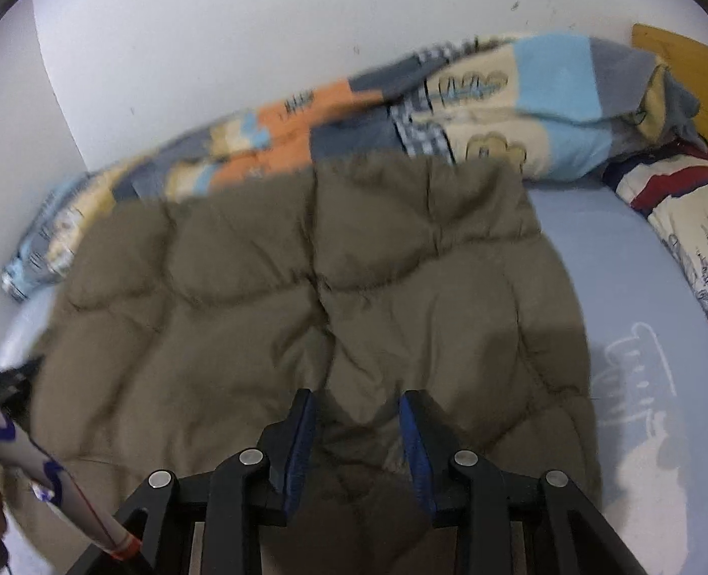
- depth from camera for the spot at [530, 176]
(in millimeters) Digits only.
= 352
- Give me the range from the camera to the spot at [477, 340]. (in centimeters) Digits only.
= 12.9
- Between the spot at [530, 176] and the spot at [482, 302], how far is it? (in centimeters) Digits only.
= 31.8
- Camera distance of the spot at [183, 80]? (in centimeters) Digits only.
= 67.1
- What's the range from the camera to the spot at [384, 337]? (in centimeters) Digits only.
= 14.0
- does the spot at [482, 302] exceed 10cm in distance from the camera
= yep
